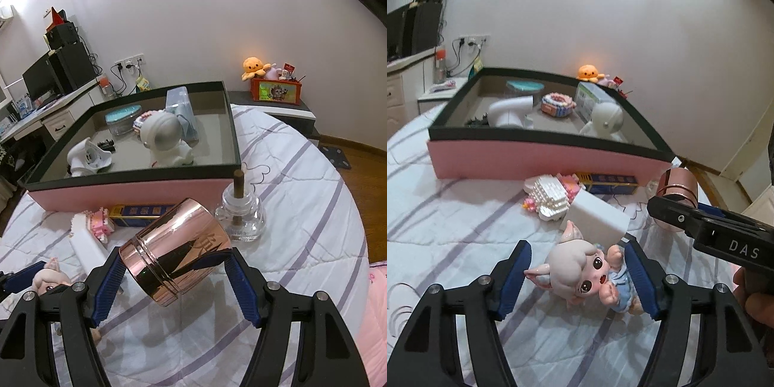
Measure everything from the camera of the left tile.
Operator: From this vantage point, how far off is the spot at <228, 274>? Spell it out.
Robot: Eleven centimetres
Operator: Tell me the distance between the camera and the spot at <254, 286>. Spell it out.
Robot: Eight centimetres
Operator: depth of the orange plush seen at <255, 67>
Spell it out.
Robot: Eighty-nine centimetres
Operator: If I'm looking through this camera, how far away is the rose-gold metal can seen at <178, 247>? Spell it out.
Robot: Nine centimetres
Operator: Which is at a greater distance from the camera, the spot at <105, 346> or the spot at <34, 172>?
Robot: The spot at <34, 172>
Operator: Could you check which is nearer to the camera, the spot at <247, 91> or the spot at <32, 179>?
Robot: The spot at <32, 179>
